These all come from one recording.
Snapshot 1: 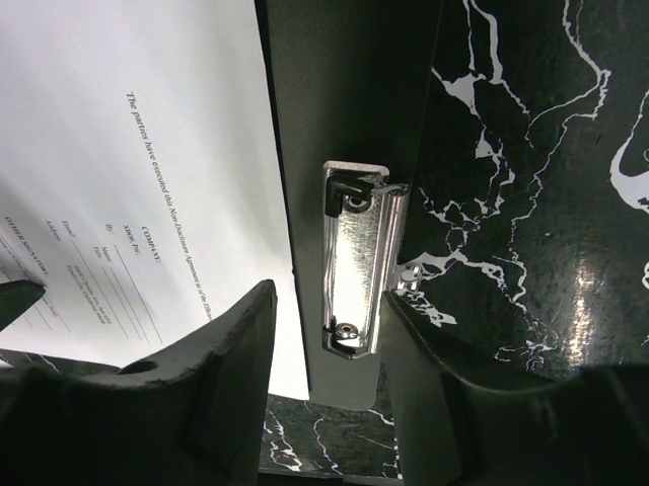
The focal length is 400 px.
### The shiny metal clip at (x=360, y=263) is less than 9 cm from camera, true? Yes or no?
No

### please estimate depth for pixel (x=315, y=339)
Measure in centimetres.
20.0

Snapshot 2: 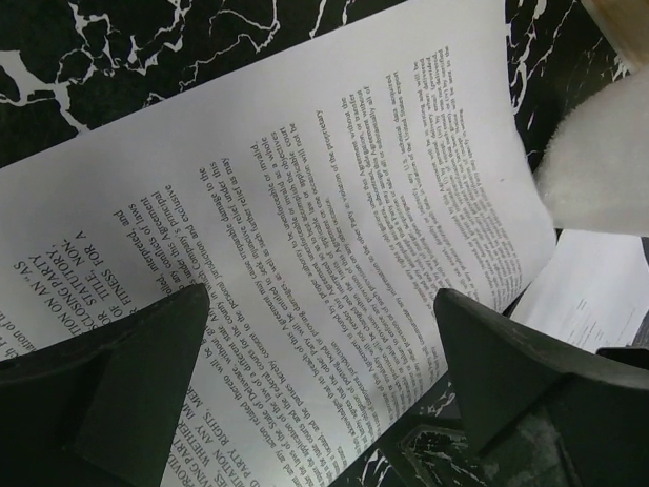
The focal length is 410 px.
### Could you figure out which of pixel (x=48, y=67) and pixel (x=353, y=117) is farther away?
pixel (x=353, y=117)

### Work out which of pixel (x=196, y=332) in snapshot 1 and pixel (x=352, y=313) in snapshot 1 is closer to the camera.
pixel (x=196, y=332) in snapshot 1

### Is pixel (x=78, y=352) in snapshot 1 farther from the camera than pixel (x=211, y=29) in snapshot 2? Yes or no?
Yes

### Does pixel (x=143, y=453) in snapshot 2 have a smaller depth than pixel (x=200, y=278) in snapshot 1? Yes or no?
Yes

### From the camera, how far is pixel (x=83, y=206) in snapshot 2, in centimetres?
12.2

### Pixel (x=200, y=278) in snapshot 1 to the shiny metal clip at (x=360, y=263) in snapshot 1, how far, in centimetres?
7.7

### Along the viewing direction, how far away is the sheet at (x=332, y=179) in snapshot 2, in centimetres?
17.3

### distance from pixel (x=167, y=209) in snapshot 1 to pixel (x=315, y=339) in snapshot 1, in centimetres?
9.4

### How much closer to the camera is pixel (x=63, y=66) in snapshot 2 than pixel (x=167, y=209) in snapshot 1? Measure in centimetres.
5.0

